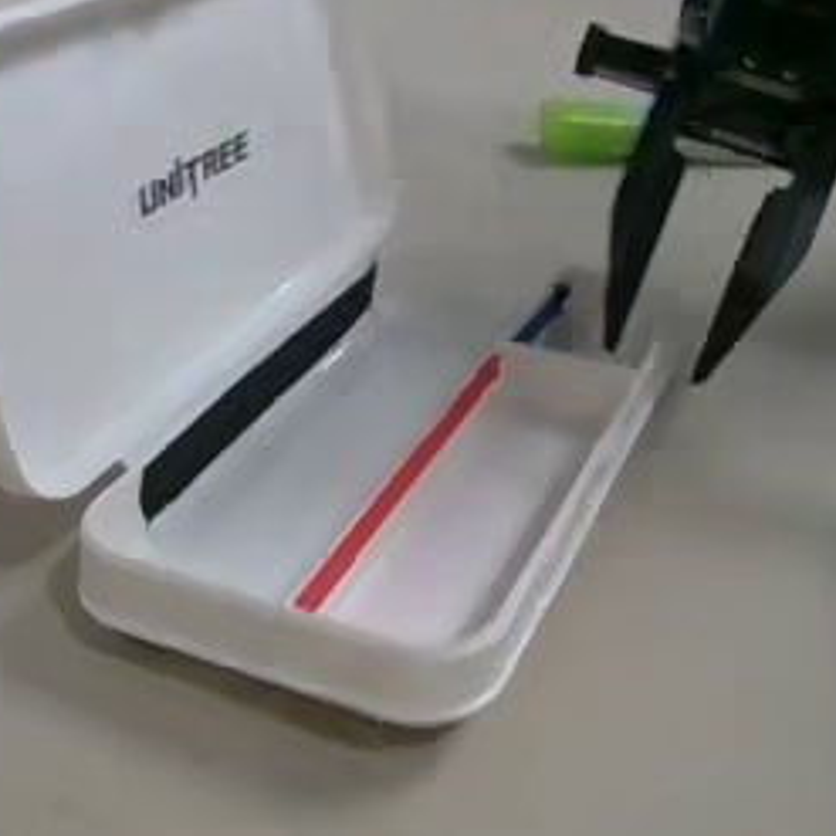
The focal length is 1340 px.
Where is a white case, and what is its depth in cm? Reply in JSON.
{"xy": [106, 296], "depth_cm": 27.8}
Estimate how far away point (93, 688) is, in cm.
25.5
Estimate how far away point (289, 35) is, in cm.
33.3
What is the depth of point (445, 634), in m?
0.263
